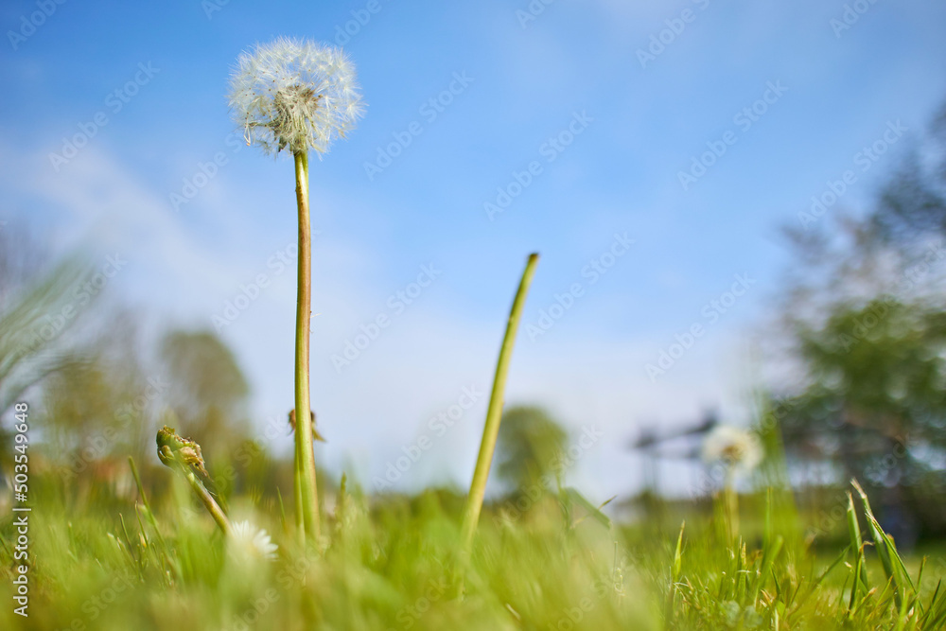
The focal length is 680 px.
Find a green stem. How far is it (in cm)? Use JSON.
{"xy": [301, 367], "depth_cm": 23.0}
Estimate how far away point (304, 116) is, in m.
0.242
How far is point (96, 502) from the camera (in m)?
0.280
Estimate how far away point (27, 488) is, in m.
0.258
